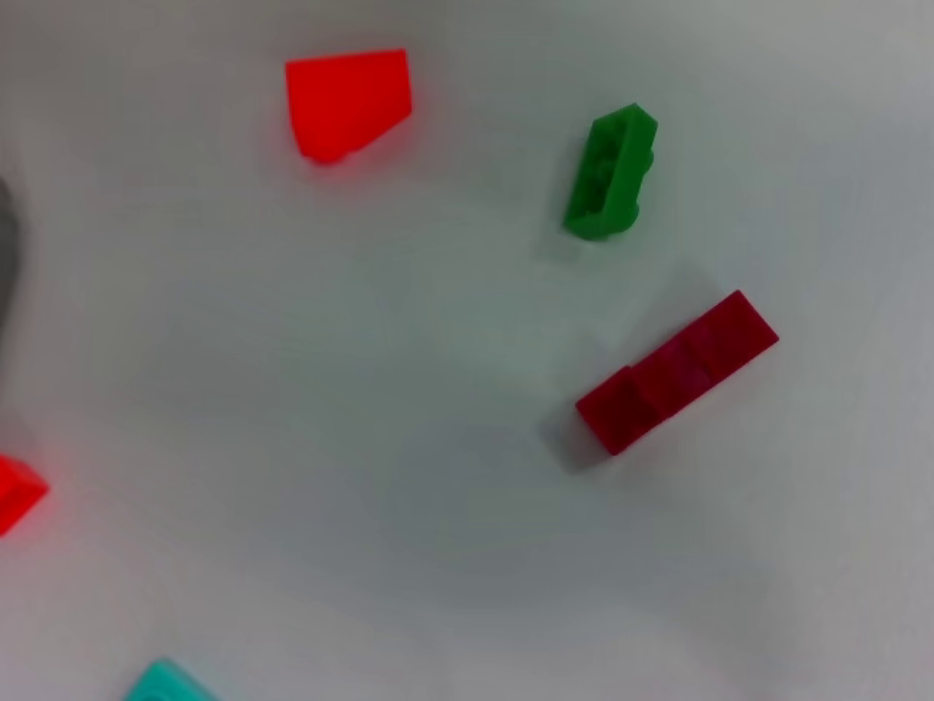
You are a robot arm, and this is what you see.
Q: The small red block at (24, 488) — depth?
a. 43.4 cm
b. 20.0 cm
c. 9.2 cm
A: b
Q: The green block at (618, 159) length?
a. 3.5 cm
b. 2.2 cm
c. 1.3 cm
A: a
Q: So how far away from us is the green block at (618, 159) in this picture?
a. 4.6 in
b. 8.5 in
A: b
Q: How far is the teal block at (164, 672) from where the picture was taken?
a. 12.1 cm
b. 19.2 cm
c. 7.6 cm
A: b
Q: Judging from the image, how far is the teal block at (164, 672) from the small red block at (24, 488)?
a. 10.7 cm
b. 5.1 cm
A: b
